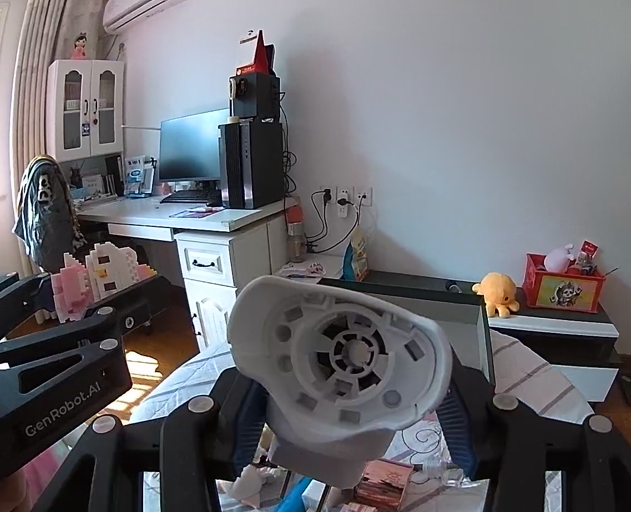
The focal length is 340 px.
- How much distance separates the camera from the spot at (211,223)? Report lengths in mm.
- 1259 mm.
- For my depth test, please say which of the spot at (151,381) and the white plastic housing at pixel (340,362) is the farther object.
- I think the spot at (151,381).
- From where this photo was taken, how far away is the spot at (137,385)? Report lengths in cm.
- 140 cm.
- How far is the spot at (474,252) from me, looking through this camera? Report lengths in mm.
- About 1401 mm from the camera.
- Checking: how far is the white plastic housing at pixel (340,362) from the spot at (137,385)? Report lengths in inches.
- Around 66 in.
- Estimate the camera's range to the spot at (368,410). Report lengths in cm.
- That's 8 cm.
